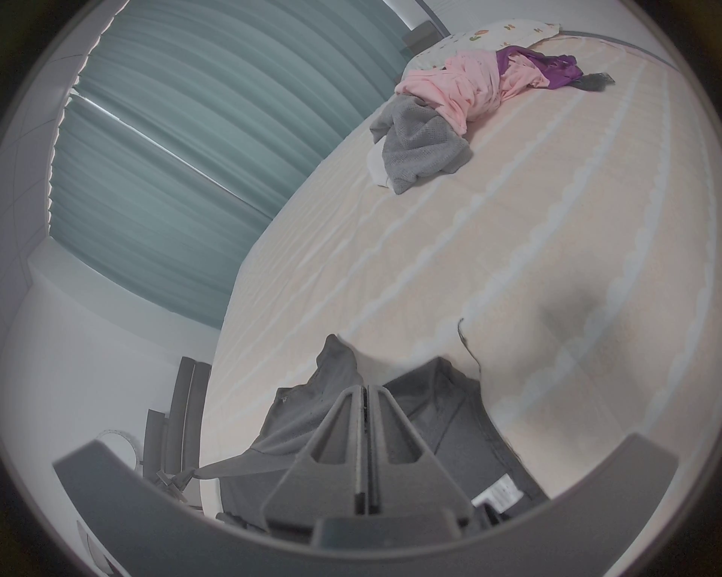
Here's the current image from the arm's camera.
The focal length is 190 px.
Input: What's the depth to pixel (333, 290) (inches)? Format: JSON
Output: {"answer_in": 11.4}
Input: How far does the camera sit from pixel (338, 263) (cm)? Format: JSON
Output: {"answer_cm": 31.2}
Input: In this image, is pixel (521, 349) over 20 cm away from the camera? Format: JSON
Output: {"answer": false}
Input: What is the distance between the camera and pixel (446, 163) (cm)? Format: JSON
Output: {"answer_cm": 21.2}
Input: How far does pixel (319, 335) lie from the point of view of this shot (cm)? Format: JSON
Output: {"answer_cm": 26.6}
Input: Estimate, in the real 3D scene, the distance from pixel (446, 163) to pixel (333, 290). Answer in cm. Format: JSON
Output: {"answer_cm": 23.5}
